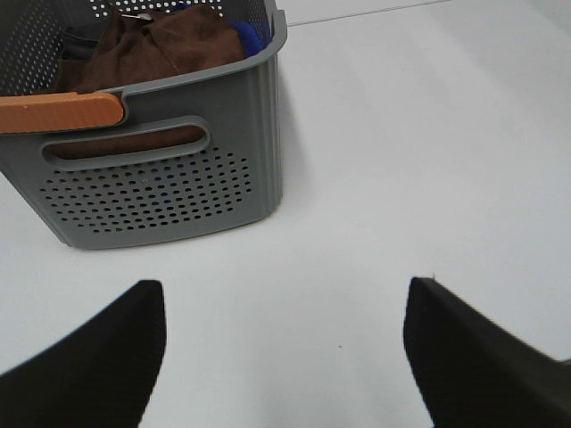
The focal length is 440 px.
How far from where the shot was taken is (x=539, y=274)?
15.73 inches

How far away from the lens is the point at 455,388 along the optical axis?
0.303 feet

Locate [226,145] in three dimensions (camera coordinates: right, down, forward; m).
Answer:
(-0.046, -0.039, 0.351)

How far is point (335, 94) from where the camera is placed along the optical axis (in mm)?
585

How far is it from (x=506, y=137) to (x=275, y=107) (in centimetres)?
30.9

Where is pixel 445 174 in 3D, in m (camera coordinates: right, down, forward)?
(0.177, -0.022, 0.483)

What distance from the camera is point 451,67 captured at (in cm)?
61.1

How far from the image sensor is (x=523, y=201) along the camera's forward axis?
0.45m

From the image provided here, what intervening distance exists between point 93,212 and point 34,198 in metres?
0.05

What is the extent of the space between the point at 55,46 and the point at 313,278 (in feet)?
1.37

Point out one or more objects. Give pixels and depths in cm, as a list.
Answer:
- orange handle (59, 111): 28.5 cm
- dark-brown towel (152, 50): 45.3 cm
- grey perforated basket (170, 191): 37.5 cm

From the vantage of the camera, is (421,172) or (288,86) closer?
(421,172)

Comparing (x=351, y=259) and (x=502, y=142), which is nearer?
(x=351, y=259)

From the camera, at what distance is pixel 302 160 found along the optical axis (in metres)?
0.51

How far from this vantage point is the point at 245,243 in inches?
17.19

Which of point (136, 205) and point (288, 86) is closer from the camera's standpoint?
point (136, 205)

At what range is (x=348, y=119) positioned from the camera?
21.72 inches

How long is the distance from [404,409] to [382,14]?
0.59 m
